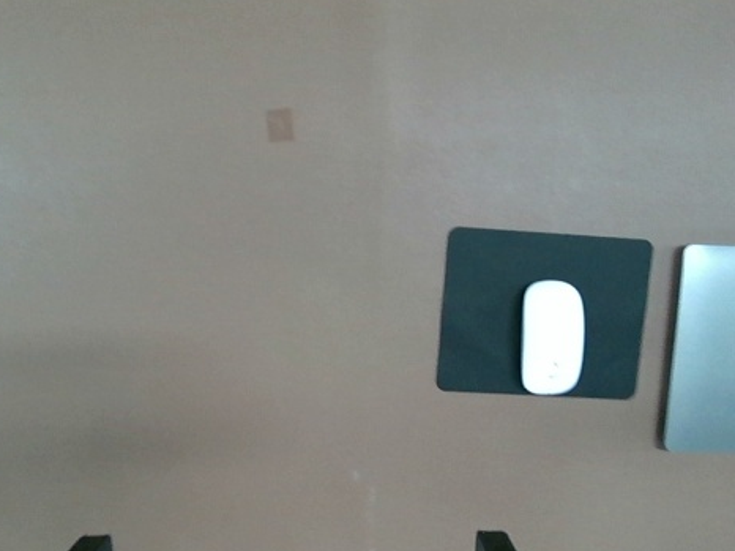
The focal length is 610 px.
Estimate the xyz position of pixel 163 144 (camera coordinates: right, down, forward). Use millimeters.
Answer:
(-191, -122, 568)

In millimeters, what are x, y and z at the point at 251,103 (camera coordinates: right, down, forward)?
(-108, -159, 574)

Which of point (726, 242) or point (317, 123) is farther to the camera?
point (726, 242)

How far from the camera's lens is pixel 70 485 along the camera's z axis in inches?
22.84

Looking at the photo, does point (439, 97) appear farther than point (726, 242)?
No

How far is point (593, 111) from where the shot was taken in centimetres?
60.6

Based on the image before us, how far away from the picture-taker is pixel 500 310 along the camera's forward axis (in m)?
0.612

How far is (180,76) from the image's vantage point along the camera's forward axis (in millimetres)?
566

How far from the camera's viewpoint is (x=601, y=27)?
601mm

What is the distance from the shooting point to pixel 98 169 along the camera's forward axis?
1.850ft

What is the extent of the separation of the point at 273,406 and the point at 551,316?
0.284 m

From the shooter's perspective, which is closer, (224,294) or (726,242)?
(224,294)

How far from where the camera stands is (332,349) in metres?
0.597

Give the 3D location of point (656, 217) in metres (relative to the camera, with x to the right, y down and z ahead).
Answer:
(0.285, -0.057, 0.620)

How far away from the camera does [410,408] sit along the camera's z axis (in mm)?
609

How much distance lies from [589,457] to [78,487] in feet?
1.706

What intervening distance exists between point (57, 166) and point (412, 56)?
0.346 metres

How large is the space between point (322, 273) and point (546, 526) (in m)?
0.353

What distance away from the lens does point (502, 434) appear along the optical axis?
0.621 m

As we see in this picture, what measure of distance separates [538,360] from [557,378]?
2.7 cm

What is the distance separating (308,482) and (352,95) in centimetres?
38.0
